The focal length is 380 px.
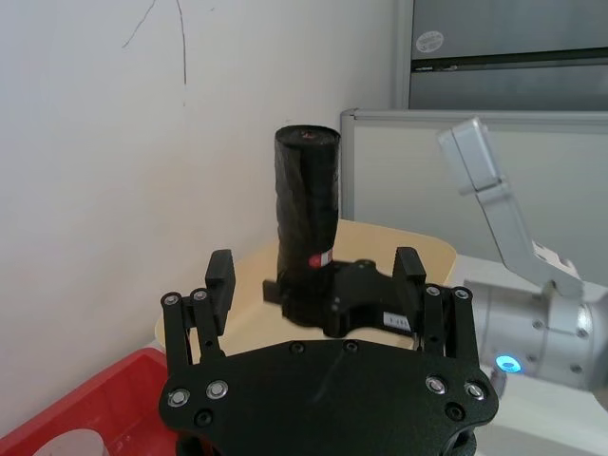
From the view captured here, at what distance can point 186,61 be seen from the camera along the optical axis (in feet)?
1.401

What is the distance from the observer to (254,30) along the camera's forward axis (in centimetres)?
50.1

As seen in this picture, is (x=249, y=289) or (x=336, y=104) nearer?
(x=249, y=289)

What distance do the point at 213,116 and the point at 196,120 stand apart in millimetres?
28

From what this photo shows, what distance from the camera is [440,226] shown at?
734mm

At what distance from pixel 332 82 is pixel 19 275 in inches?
22.33

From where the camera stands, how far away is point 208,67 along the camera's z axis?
45.5 centimetres

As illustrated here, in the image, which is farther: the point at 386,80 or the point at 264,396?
the point at 386,80

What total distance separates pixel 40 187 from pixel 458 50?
87.2 cm

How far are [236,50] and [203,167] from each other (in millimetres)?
158

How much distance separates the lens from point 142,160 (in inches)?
16.23

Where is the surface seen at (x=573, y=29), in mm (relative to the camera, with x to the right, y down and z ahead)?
(531, -400, 734)

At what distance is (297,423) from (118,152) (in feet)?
1.237

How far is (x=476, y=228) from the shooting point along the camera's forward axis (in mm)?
697

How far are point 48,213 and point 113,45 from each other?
0.172 meters

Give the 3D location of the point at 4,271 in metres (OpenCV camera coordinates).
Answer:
(-0.265, 0.034, 0.327)

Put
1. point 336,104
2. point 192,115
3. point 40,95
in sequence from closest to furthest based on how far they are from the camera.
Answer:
point 40,95 < point 192,115 < point 336,104

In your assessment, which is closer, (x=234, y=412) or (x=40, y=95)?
(x=234, y=412)

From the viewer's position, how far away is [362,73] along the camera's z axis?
0.778m

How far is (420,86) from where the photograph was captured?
927 mm

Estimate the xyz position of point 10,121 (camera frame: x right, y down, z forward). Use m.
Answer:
(-0.242, -0.092, 0.306)

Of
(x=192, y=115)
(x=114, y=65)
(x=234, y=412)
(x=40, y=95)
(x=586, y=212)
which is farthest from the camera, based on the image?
(x=586, y=212)

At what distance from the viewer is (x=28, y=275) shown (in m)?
0.344
